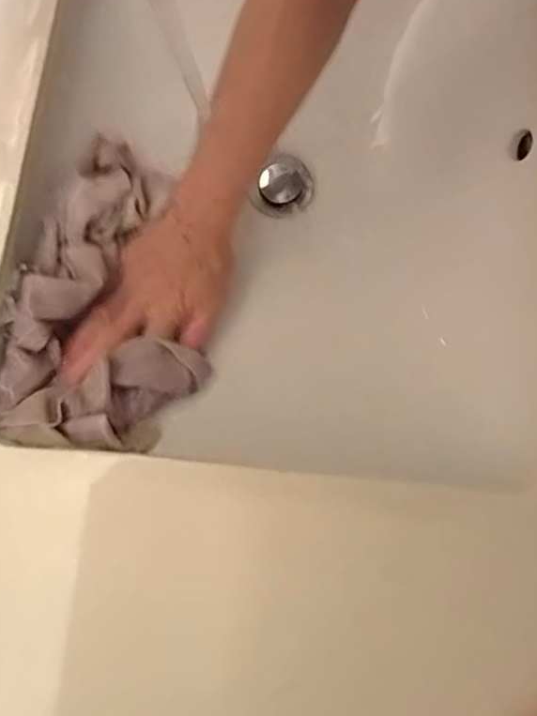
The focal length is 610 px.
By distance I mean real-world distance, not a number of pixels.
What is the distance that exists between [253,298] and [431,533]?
0.219 meters

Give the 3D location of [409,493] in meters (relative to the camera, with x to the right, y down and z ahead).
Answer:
(0.076, 0.065, 0.358)

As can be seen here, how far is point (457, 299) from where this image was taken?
0.435 metres

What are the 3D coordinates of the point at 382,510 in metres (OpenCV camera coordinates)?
(0.062, 0.075, 0.361)

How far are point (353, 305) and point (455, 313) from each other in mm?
76

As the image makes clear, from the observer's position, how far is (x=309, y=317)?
47.0cm

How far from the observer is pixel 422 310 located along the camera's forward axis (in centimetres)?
44.1

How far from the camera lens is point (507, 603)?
0.352 m

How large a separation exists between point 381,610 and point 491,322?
0.608 feet

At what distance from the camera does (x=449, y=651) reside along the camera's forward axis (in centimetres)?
35.4

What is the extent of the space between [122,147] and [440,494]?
1.111 feet

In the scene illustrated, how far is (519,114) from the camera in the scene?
1.382 ft

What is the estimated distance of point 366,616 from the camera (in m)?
0.363

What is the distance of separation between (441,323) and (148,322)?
0.678 ft

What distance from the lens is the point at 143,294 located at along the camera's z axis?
0.440 m

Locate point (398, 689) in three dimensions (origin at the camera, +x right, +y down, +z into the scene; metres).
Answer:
(0.065, 0.158, 0.355)

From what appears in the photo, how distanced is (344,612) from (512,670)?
0.084 meters

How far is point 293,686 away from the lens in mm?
360
